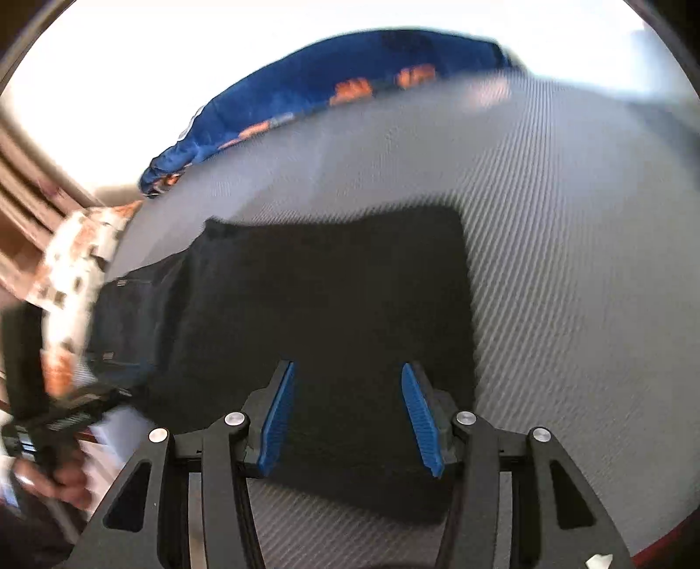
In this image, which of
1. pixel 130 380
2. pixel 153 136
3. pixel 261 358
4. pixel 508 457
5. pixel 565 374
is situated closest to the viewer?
pixel 508 457

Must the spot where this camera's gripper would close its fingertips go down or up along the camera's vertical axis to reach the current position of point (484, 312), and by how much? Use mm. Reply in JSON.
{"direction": "up", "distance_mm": 26}

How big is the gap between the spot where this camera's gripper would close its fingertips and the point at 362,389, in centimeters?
3.7

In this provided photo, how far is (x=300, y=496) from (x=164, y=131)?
2.629 feet

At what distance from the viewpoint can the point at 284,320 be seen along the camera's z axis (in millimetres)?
204

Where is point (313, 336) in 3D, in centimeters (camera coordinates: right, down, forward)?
(-2.6, 2.8, 18.8)

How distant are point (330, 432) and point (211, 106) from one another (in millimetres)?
551

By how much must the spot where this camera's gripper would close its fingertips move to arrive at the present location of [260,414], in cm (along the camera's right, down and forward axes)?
(-3.1, 0.2, -5.0)

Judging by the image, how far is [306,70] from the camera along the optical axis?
12.68 inches

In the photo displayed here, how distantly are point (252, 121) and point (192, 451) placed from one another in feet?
1.660

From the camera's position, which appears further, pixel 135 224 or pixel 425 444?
pixel 135 224

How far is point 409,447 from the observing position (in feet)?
0.440

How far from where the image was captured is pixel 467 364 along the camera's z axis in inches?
5.64

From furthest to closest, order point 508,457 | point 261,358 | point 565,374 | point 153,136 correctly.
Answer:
1. point 153,136
2. point 261,358
3. point 565,374
4. point 508,457

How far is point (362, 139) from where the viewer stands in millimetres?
291

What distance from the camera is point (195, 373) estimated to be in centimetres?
21.8

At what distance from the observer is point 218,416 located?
18.9 cm

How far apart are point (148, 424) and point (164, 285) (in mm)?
166

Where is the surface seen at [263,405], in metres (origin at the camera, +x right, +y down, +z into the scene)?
(-0.030, 0.038, 0.084)

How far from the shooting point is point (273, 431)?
0.077 meters

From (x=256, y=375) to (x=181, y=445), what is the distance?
129 millimetres

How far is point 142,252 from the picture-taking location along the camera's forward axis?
42.3 centimetres

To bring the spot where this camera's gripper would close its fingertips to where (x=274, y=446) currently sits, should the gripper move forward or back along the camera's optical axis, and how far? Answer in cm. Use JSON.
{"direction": "back", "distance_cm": 5.4}

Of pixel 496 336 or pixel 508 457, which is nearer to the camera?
pixel 508 457

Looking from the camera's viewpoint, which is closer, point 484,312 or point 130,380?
point 484,312

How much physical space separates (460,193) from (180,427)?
1.089 feet

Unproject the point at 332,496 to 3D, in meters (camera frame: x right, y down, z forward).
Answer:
(-0.011, 0.127, 0.136)
